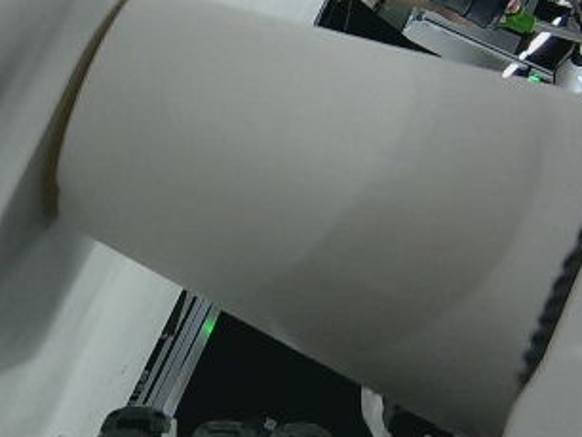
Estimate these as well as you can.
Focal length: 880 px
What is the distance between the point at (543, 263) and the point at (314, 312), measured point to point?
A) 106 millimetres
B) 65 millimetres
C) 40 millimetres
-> C) 40 millimetres
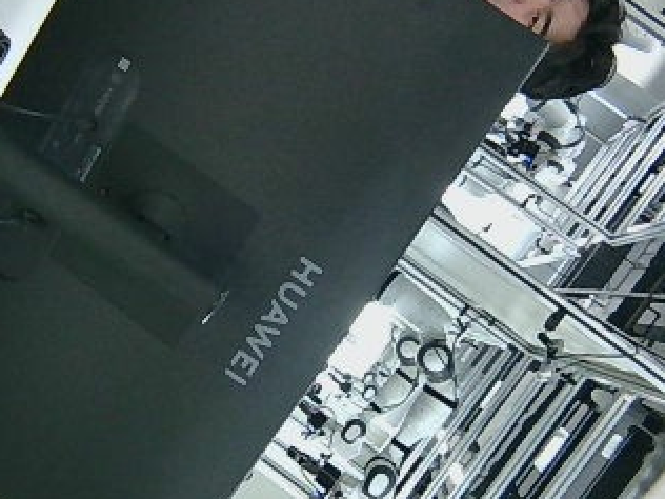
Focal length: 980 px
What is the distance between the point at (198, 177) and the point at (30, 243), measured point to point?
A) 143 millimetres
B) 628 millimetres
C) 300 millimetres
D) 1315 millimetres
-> A) 143 millimetres
